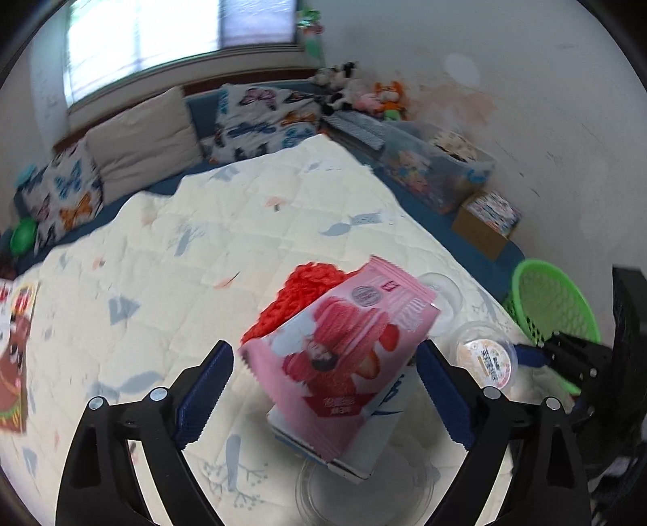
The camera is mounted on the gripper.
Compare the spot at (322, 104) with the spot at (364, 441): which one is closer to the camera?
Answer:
the spot at (364, 441)
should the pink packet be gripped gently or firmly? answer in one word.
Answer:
gently
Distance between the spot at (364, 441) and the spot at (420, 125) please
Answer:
1.229 m
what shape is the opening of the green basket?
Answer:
round
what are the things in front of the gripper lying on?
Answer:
a white quilted cover with a print
